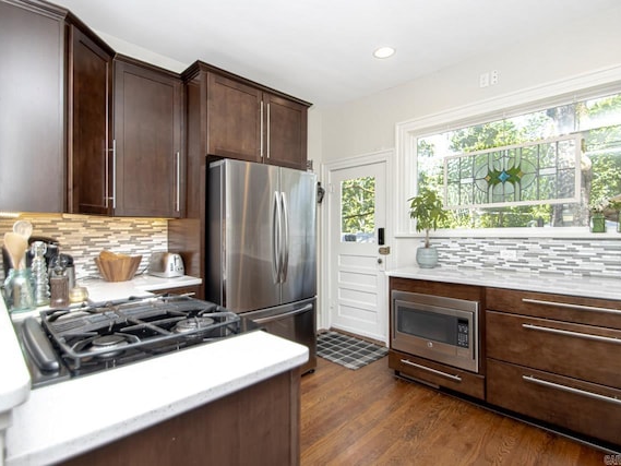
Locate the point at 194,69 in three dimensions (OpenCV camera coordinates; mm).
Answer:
(-851, -1204, 2370)

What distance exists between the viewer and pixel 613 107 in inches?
89.3

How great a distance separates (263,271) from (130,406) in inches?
75.3

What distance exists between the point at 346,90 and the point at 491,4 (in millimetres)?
1532

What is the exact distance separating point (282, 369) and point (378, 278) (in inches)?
113

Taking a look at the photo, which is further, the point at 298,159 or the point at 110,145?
the point at 298,159

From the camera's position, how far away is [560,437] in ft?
6.24

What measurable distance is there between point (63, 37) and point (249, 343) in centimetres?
205

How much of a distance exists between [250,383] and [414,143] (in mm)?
3084

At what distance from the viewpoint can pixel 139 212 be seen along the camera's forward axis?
7.58ft

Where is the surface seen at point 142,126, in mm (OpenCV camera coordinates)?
(-1212, -771, 2322)

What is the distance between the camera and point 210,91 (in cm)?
236

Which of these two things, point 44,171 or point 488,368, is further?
point 488,368

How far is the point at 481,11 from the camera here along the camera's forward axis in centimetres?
216

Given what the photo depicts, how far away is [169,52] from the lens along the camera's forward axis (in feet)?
8.79

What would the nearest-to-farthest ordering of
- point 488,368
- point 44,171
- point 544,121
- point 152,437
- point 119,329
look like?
point 152,437 → point 119,329 → point 44,171 → point 488,368 → point 544,121

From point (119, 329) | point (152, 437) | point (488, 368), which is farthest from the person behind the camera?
point (488, 368)

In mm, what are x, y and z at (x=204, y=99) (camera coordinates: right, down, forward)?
(-773, -971, 2351)

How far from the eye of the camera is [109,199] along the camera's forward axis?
2.19 metres

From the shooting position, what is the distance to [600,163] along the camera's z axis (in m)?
2.31

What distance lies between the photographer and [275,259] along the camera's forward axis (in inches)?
99.4

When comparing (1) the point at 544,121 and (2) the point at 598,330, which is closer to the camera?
(2) the point at 598,330

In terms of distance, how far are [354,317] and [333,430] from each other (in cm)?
179
